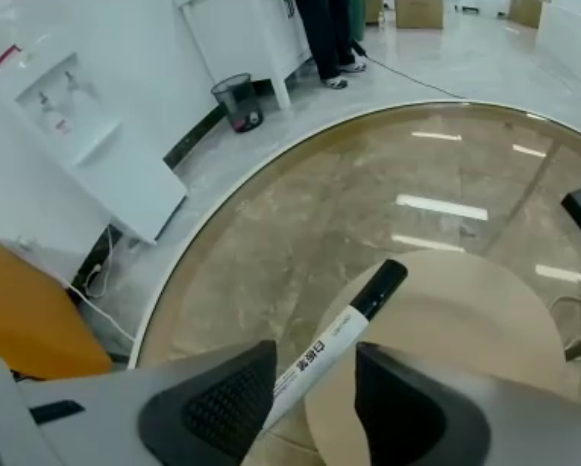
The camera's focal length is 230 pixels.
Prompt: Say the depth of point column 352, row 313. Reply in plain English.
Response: From the viewpoint of this photo, point column 352, row 313 is 12.9 cm away.

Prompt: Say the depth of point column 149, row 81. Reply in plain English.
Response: From the viewpoint of this photo, point column 149, row 81 is 96.4 cm away.

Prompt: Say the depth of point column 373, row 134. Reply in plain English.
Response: From the viewpoint of this photo, point column 373, row 134 is 25.2 cm away.

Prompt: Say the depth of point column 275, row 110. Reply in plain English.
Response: From the viewpoint of this photo, point column 275, row 110 is 131.7 cm away.

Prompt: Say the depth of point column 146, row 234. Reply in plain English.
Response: From the viewpoint of this photo, point column 146, row 234 is 88.1 cm away.

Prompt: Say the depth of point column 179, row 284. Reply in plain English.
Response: From the viewpoint of this photo, point column 179, row 284 is 19.8 cm away.

